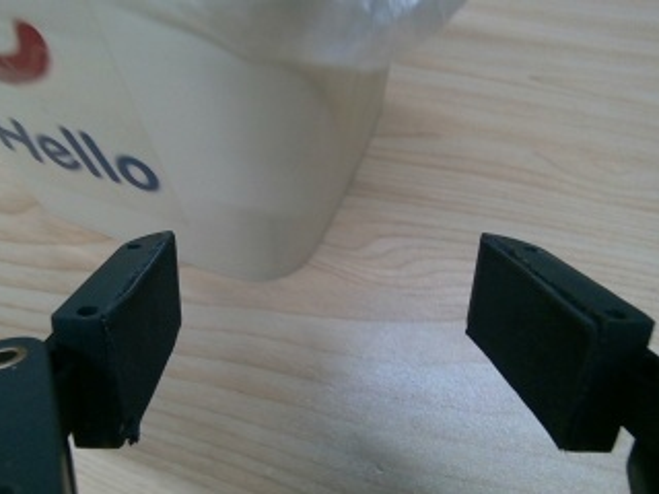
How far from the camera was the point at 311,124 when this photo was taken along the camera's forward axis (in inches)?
4.81

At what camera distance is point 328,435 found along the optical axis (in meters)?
0.142

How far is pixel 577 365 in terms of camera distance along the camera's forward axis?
74 mm

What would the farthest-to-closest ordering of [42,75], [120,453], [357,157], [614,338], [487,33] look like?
[487,33], [357,157], [120,453], [42,75], [614,338]

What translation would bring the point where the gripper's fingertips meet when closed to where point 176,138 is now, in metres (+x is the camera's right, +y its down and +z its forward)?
(-0.040, -0.036, 0.005)

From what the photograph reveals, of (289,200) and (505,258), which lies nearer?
(505,258)

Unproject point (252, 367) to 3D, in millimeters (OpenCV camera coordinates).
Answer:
(-27, 42, 154)

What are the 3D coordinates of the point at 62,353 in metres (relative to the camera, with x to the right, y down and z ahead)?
(-0.041, 0.016, 0.064)

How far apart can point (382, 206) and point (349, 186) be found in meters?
0.018

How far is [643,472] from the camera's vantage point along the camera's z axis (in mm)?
71

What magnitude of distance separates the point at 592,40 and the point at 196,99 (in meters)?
0.267

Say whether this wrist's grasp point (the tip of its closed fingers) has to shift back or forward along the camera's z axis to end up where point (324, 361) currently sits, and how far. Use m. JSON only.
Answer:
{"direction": "forward", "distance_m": 0.043}

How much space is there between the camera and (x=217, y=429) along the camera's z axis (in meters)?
0.142

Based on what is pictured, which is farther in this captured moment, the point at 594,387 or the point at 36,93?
the point at 36,93

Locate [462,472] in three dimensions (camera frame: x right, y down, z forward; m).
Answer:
(0.039, 0.067, 0.137)

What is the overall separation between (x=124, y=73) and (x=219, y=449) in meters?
0.112

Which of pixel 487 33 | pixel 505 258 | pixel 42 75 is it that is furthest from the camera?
pixel 487 33

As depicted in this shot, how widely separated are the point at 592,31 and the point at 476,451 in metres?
0.264

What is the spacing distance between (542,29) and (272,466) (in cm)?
28.8

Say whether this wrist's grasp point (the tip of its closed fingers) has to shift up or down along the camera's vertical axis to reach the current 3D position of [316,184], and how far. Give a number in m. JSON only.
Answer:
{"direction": "up", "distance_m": 0.027}

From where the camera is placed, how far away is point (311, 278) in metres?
0.175

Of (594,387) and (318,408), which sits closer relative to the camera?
(594,387)

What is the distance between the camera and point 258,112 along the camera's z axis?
0.356 ft

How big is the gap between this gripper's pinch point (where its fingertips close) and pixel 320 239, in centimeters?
6.9

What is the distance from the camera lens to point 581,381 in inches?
2.91

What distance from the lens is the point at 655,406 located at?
6.9 centimetres
